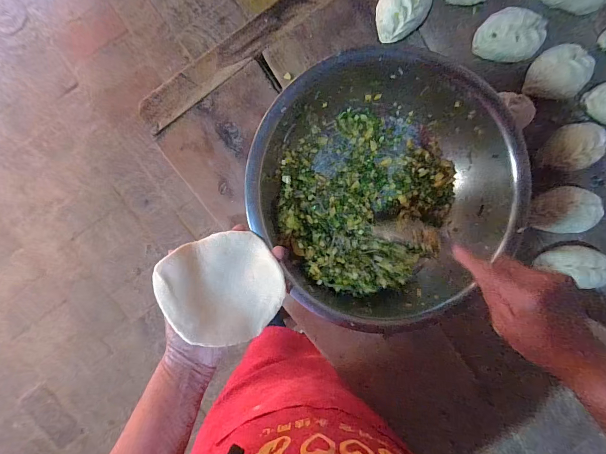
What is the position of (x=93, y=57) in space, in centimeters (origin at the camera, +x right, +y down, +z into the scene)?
(-69.3, -56.3, 104.7)

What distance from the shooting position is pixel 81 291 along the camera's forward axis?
3.654 ft

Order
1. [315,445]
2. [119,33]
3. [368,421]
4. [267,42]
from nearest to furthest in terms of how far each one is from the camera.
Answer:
[315,445], [368,421], [267,42], [119,33]

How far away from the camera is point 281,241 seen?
16.52 inches

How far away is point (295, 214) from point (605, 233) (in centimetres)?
52.2

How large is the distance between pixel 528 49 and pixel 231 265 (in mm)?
503

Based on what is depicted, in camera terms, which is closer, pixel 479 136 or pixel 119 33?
pixel 479 136

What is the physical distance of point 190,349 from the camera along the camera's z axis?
1.040 feet

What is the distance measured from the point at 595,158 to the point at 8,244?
156.2 cm

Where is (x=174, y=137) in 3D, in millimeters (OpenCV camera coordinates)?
(-190, -133, 466)

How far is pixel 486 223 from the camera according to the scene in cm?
42.6

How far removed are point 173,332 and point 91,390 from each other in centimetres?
116.0

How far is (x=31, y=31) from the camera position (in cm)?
104.0

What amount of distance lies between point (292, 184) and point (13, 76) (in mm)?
1211

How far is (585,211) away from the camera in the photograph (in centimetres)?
44.9

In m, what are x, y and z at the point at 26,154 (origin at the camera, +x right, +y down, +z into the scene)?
(-0.943, -0.247, 1.076)

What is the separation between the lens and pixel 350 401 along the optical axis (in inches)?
18.14

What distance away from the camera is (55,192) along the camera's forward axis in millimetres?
1099

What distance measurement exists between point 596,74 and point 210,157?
669 mm

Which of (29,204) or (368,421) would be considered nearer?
(368,421)

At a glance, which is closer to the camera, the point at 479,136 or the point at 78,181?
the point at 479,136

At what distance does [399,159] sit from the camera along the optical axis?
475 millimetres

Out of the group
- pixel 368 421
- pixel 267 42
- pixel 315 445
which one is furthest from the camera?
pixel 267 42
